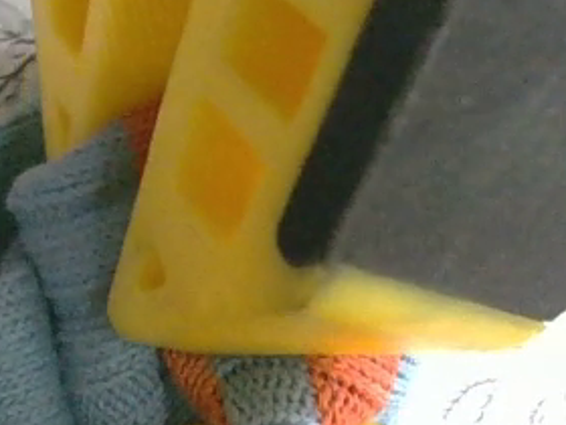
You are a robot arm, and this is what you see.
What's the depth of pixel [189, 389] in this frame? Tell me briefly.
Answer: Depth: 84 mm.
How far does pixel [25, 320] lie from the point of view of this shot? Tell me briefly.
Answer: I'd estimate 86 mm.
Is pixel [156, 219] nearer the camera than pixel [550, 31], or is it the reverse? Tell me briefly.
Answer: Going with pixel [550, 31].
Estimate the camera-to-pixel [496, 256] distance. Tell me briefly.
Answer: Maybe 63 mm.
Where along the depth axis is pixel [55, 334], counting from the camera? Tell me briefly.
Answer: Its depth is about 89 mm.
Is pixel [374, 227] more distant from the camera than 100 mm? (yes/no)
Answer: No
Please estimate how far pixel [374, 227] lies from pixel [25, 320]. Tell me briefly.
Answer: Approximately 49 mm.
